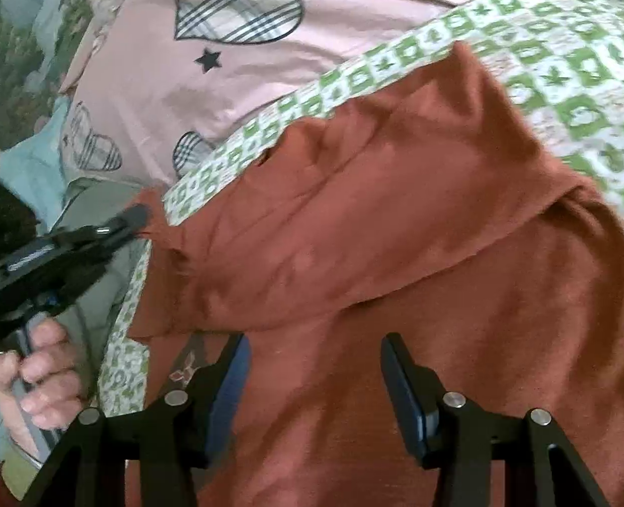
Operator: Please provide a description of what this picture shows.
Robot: A rust-coloured garment lies partly folded on a bed with green-and-white patterned bedding and a pink pillow, while gripper jaws appear at the bottom and a hand holds a black device at the left.
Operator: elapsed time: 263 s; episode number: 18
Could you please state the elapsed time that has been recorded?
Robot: The recorded elapsed time is 263 seconds.
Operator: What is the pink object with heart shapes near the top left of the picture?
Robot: A pillow
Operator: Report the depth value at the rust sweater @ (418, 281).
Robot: 18.7 centimeters
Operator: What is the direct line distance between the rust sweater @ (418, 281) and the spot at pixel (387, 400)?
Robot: 7.6 centimeters
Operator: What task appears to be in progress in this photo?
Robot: Folding or arranging a garment
